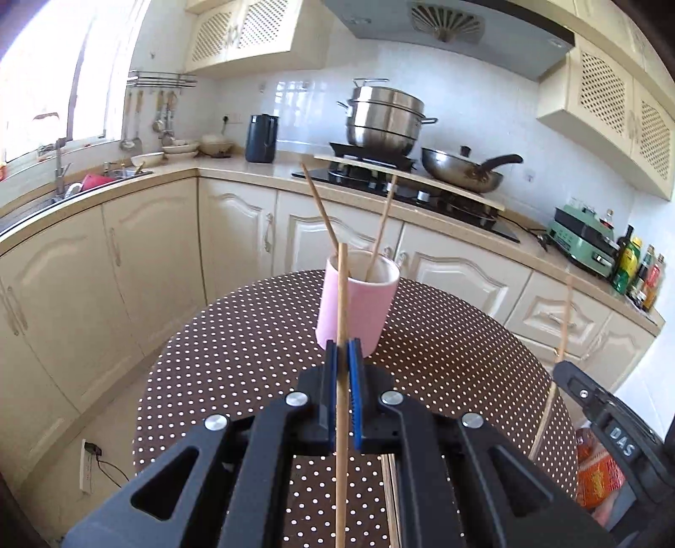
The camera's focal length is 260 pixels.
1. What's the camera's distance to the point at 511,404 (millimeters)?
Depth: 263 mm.
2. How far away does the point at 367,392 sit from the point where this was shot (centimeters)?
I'd say 7.7 cm.
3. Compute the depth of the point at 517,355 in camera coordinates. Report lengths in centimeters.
34.9 cm.
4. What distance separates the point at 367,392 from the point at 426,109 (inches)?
Around 50.0 in, point to point.
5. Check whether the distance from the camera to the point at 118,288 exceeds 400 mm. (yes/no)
Yes.
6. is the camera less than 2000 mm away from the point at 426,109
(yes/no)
Yes.
